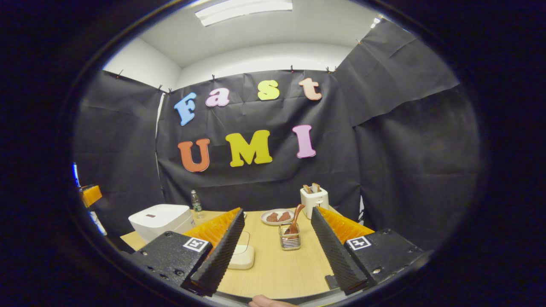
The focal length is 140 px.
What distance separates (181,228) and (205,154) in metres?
0.764

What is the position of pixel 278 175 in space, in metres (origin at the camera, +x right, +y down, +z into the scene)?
(0.036, 0.176, 1.072)

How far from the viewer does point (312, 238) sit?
0.468 m

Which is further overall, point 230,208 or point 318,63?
point 318,63

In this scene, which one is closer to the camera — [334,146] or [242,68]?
[334,146]

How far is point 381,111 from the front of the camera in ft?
2.206

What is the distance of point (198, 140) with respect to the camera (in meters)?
1.021

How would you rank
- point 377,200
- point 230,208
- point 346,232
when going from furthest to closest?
point 230,208, point 377,200, point 346,232

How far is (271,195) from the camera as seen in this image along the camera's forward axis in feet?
3.481

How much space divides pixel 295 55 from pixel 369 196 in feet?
7.040

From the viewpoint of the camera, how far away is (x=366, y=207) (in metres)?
0.934

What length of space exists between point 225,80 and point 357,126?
1.341m

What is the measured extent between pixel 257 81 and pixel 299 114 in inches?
22.14

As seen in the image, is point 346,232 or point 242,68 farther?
point 242,68

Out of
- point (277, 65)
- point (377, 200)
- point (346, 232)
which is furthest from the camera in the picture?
point (277, 65)

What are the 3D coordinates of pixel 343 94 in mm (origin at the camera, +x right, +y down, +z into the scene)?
(693, -702, 1094)

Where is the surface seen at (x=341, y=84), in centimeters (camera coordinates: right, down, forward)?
(68.9, -83.9, 109.0)

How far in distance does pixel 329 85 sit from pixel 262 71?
71.0 centimetres

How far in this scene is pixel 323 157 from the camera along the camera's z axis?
1.079m

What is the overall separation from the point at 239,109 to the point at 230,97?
0.589ft

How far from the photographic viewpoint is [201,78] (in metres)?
1.420

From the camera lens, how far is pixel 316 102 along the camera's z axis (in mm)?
1135

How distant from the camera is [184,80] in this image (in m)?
1.435
